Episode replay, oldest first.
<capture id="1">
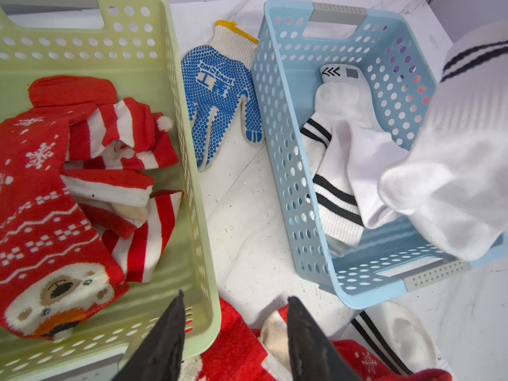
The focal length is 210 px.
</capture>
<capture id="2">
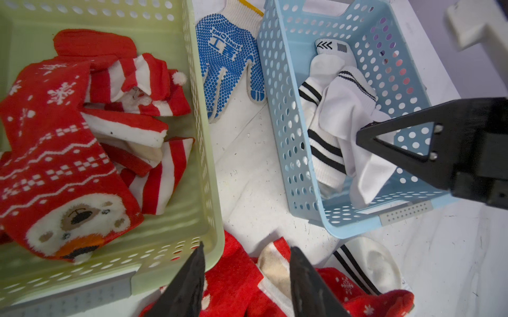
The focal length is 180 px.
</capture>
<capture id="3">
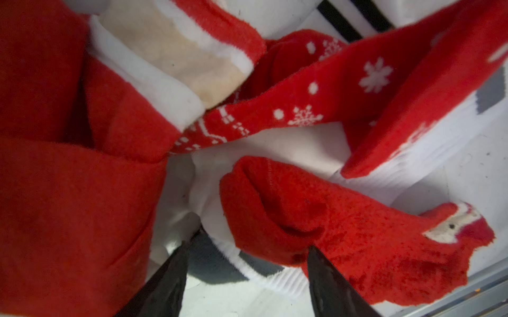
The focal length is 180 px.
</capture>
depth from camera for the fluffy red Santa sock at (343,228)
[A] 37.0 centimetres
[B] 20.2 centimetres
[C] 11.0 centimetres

C

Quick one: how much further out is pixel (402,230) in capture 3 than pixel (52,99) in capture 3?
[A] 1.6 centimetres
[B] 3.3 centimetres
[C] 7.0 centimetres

B

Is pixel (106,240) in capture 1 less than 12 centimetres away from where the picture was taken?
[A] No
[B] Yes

A

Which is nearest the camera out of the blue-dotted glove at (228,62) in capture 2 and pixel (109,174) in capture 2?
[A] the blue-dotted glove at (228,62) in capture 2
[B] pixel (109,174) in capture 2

B

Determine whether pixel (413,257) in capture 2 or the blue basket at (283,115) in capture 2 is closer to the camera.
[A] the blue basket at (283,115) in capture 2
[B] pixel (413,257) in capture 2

A

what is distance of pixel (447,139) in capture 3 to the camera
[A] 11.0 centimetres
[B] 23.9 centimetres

A

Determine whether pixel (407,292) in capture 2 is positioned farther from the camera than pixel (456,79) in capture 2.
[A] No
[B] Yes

A

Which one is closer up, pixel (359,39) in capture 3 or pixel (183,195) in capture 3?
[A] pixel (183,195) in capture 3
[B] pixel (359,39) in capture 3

B

